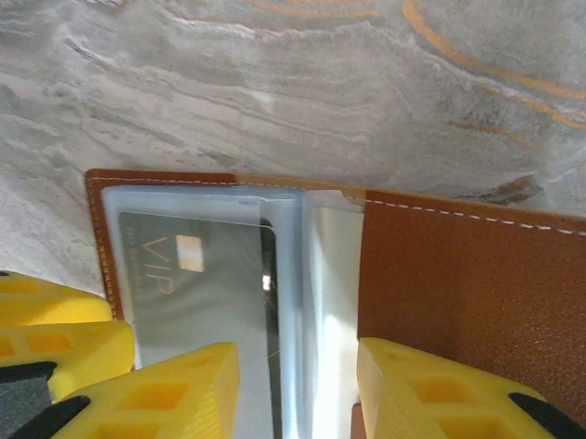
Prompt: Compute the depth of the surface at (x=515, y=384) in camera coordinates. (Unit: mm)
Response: 66 millimetres.

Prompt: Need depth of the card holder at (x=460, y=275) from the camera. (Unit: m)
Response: 0.085 metres.

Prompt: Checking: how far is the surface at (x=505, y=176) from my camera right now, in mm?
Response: 85 millimetres.

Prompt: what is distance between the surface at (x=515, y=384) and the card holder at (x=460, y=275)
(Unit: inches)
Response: 1.0 inches.

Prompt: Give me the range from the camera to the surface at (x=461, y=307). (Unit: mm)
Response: 86 millimetres.

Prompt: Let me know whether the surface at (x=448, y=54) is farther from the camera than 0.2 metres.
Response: No.

